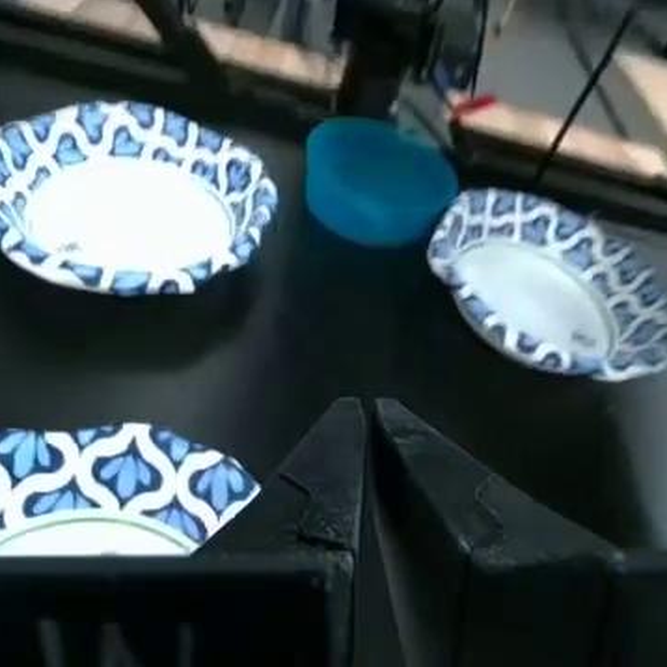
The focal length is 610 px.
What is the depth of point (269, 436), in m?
0.318
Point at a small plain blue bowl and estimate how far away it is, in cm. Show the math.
Position in the image: (381, 174)
Endpoints: (307, 147), (437, 220)
Size in pixels = √((437 - 307)² + (220 - 147)²) = 149 px
Physical size ≈ 11.2 cm
Distance from the camera = focal length × physical size / size in pixels = 610 × 11.2 / 149 = 45.9 cm
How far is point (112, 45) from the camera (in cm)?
54.5
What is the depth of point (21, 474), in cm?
23.8
